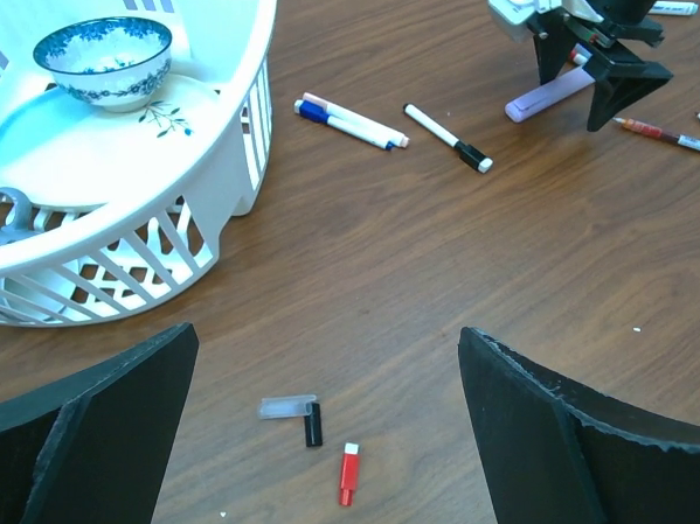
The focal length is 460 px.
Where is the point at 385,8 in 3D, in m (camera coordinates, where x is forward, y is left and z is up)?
(0.549, -0.043, 0.308)

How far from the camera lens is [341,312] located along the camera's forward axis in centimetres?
38.0

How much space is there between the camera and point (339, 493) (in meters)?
0.319

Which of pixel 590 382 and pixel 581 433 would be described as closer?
pixel 581 433

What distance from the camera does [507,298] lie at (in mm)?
385

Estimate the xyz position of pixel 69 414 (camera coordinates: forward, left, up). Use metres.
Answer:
(0.082, 0.051, -0.028)

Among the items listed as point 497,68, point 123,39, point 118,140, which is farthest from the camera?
point 497,68

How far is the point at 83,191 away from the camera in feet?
1.249

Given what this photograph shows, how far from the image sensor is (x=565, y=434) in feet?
0.252

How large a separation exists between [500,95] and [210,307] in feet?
1.210

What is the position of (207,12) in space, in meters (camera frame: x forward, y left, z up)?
(0.419, 0.132, 0.232)

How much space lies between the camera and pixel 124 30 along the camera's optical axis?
0.452 meters

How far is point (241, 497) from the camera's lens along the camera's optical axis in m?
0.319

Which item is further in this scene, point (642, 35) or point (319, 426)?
point (642, 35)

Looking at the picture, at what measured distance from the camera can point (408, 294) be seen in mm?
387

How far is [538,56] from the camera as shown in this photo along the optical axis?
449 millimetres

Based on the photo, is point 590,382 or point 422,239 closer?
point 590,382

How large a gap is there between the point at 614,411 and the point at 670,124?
0.512 metres

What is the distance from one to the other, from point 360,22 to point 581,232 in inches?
13.72

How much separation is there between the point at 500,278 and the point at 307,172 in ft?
0.673

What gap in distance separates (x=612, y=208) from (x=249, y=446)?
1.253ft

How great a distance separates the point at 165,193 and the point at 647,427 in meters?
0.241

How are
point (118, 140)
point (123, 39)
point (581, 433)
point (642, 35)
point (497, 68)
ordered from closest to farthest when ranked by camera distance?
point (581, 433)
point (642, 35)
point (118, 140)
point (123, 39)
point (497, 68)
